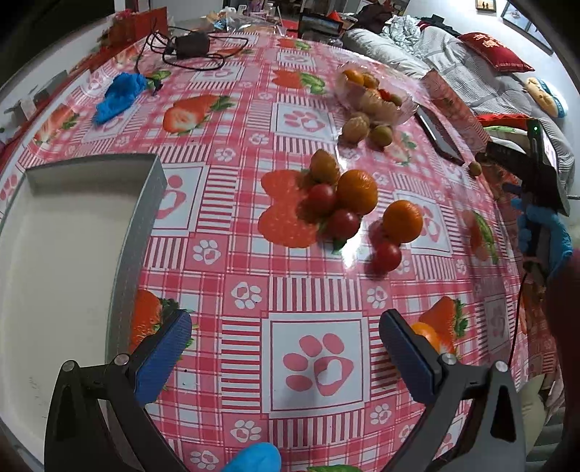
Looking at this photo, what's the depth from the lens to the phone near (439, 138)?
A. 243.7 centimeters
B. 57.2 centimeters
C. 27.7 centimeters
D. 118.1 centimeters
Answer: C
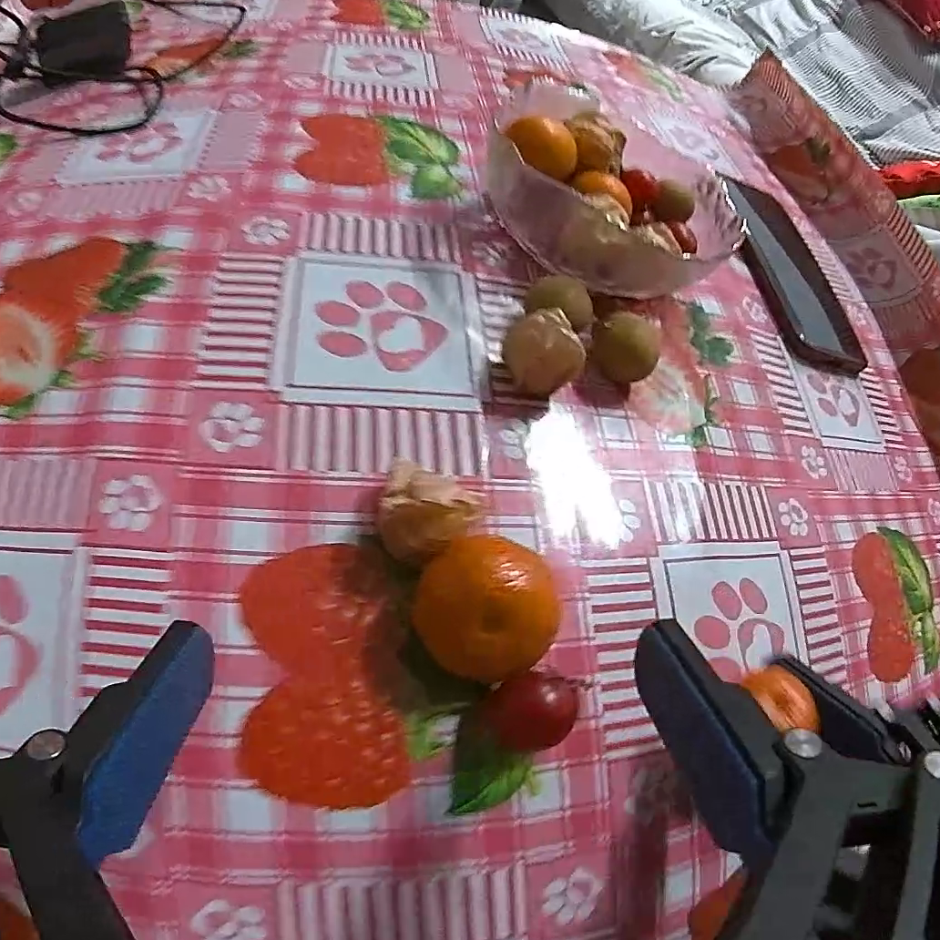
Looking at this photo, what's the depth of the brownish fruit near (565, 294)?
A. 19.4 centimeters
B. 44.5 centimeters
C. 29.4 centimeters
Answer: A
